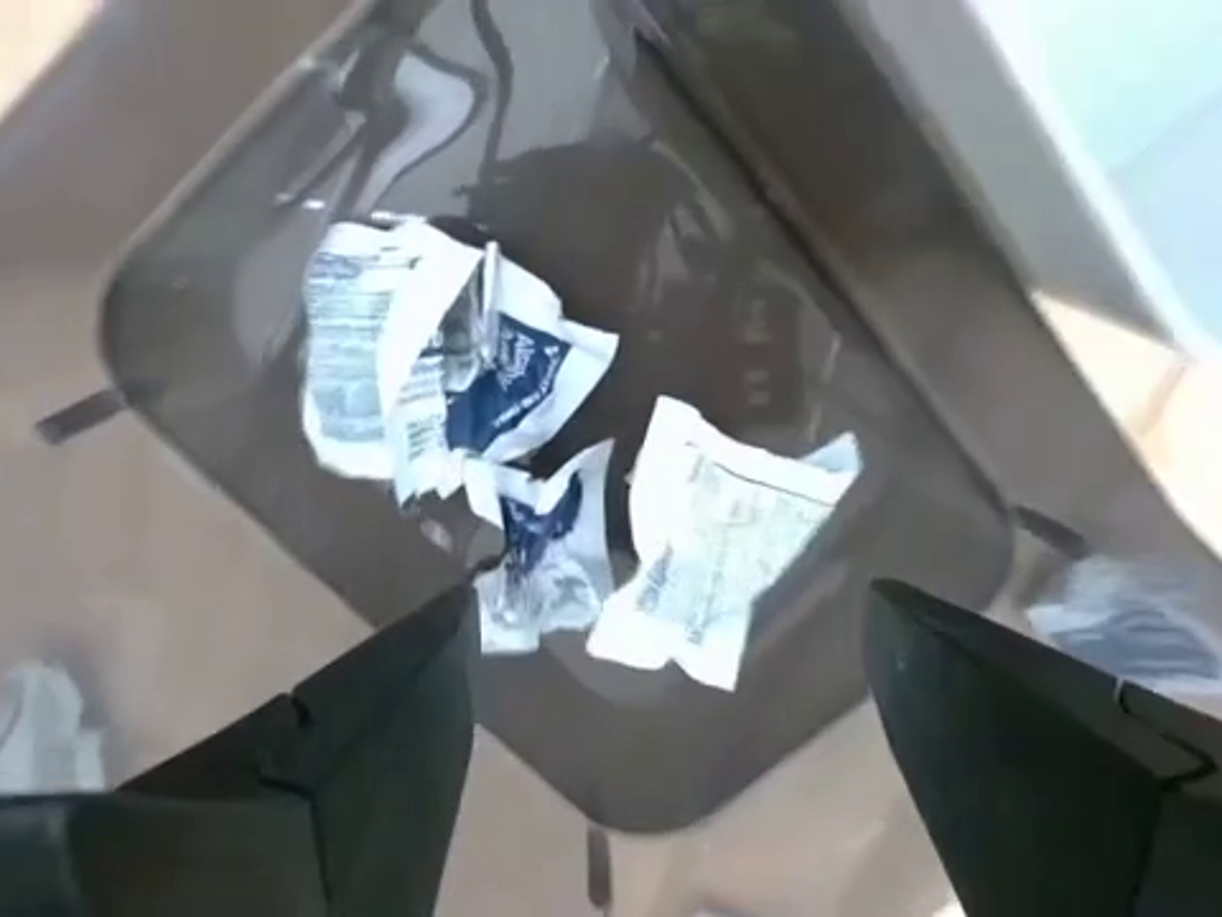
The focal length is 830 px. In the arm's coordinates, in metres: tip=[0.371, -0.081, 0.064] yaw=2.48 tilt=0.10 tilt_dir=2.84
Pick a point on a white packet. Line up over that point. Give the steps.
White packet: pixel (731, 505)
Where the gripper would land: (626, 501)
Gap right in the image ≈ 0.018 m
Gap up in the image ≈ -0.001 m
Image right, in the arm's axes = (cos(yaw), sin(yaw)) = (cos(2.48), sin(2.48)) = (-0.789, 0.614)
Image up, in the arm's axes = (-sin(yaw), cos(yaw)) = (-0.614, -0.789)
Move = gap right × image right + gap up × image up = 0.018 × (-0.789, 0.614) + (-0.001) × (-0.614, -0.789) = (-0.014, 0.012) m
Goal = tip + move = (0.371, -0.081) + (-0.014, 0.012) = (0.357, -0.069) m
Length of the move = √((-0.014)² + 0.012²) = 0.018 m
Lined up before the move (within 0.02 m)? 0.018 < 0.02, so yes
